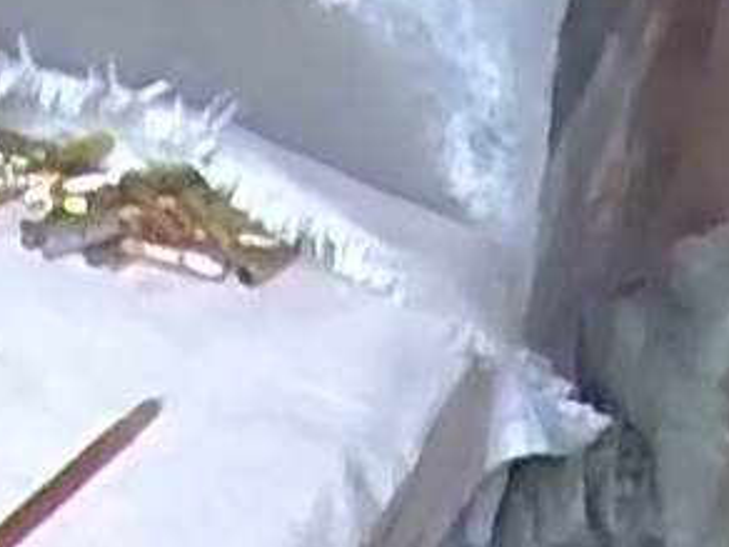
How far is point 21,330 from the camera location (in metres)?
0.59

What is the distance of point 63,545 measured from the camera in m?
0.50

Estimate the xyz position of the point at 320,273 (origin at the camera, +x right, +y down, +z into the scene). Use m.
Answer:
(-0.016, 0.000, 0.603)

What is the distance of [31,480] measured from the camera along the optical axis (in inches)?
20.53

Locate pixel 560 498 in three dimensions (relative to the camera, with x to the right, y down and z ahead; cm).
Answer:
(8.5, 9.8, 75.2)

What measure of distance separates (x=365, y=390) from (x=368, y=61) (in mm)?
143

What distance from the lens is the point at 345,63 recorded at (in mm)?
644

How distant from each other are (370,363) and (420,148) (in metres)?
0.12

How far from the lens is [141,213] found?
0.64m

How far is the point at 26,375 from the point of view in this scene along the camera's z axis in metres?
0.57

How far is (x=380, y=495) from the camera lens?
20.97 inches

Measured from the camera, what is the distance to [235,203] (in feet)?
2.04

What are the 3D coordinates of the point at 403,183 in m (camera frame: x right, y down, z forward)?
(0.015, -0.035, 0.670)

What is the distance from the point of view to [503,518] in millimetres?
758
